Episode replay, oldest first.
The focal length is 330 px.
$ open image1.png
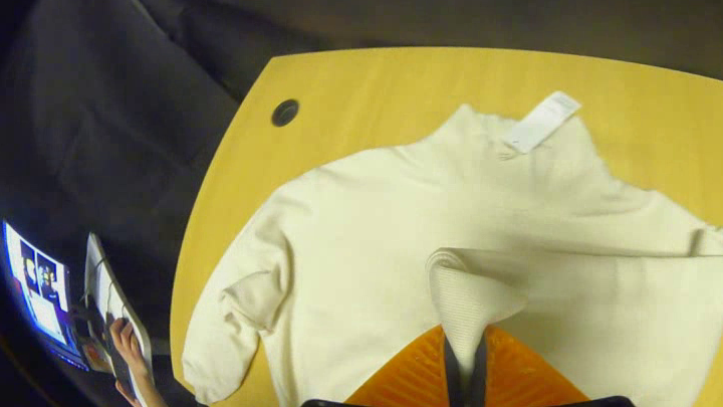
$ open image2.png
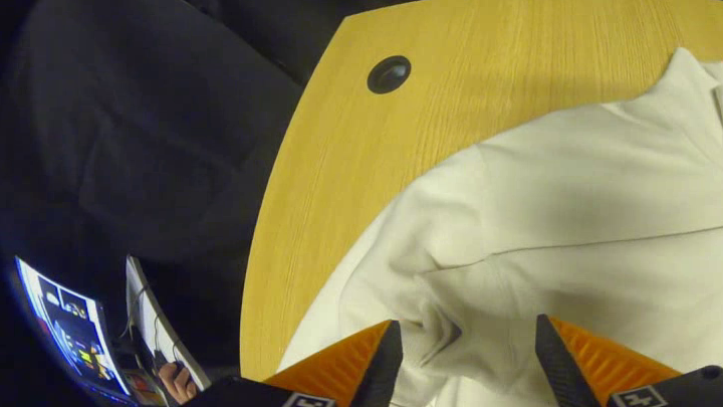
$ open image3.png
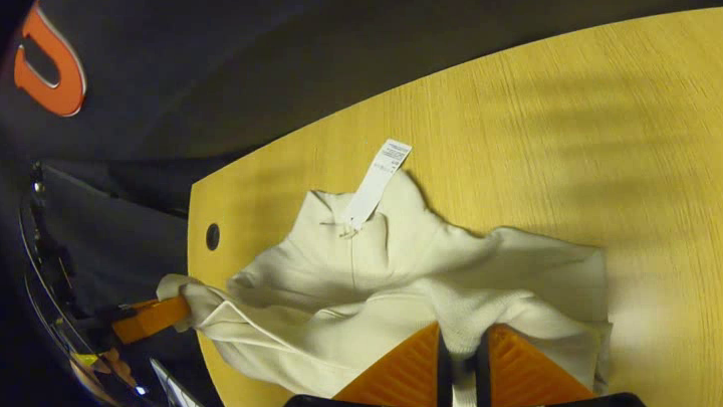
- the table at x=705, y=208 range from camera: 0.151 m.
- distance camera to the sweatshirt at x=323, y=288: 0.367 m.
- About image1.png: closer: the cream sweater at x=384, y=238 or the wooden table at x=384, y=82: The cream sweater.
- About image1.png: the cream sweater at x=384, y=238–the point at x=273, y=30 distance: 0.480 m.
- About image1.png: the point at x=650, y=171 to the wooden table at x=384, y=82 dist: 0.402 m.
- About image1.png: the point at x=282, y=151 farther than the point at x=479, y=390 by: 0.413 m.
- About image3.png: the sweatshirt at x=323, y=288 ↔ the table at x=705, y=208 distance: 0.406 m.
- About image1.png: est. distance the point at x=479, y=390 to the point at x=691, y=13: 0.462 m.
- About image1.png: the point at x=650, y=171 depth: 0.254 m.
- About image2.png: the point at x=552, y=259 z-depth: 0.187 m.
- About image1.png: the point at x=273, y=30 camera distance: 0.515 m.
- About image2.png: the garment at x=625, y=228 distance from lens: 0.162 m.
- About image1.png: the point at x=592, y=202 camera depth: 0.274 m.
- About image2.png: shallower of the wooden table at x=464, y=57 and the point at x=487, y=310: The point at x=487, y=310.
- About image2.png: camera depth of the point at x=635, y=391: 0.051 m.
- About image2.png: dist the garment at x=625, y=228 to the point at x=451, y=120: 0.190 m.
